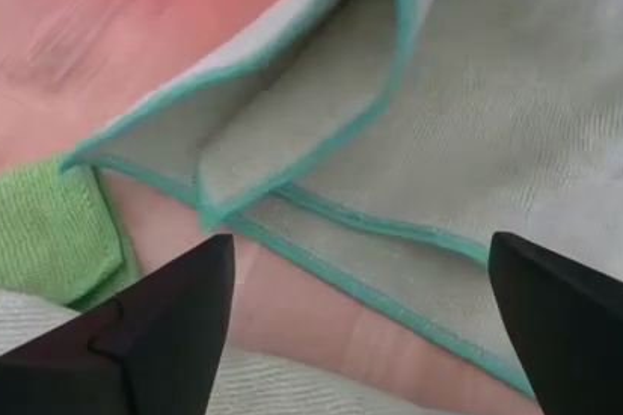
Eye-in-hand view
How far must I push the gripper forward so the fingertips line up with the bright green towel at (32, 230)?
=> Close to 6 centimetres.
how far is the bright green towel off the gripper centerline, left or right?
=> Approximately 11 centimetres to the left.
